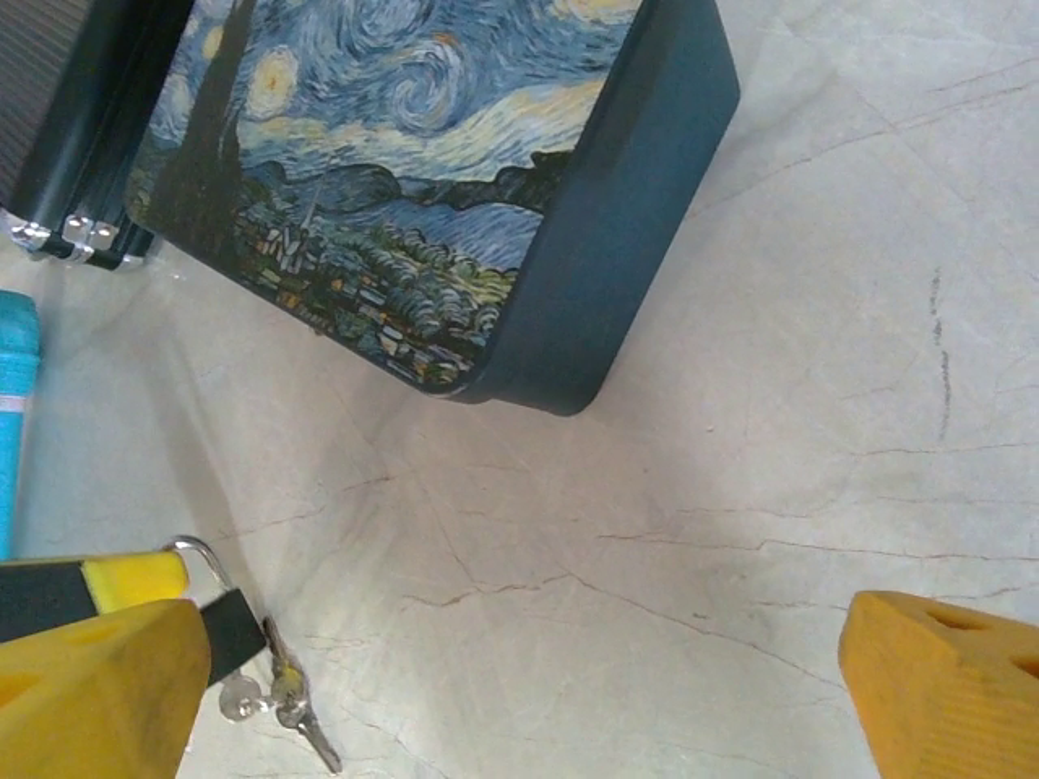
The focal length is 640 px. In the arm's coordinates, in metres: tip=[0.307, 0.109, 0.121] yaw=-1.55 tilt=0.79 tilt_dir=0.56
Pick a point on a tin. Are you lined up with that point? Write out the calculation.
Tin: at (439, 179)
Going straight down, the gripper lands at: (692, 572)
Gap right in the picture ≈ -0.038 m
Gap up in the picture ≈ 0.099 m
Picture right, in the arm's axes = (cos(yaw), sin(yaw)) = (cos(-1.55), sin(-1.55)) = (0.021, -1.000)
Picture up, in the arm's axes = (-sin(yaw), cos(yaw)) = (1.000, 0.021)
Move = gap right × picture right + gap up × picture up = -0.038 × (0.021, -1.000) + 0.099 × (1.000, 0.021) = (0.098, 0.040) m
New position = tip + move = (0.307, 0.109) + (0.098, 0.040) = (0.405, 0.149) m
Distance to move = √(0.098² + 0.040²) = 0.106 m
Lined up (within 0.02 m)? 0.106 ≥ 0.02, so no
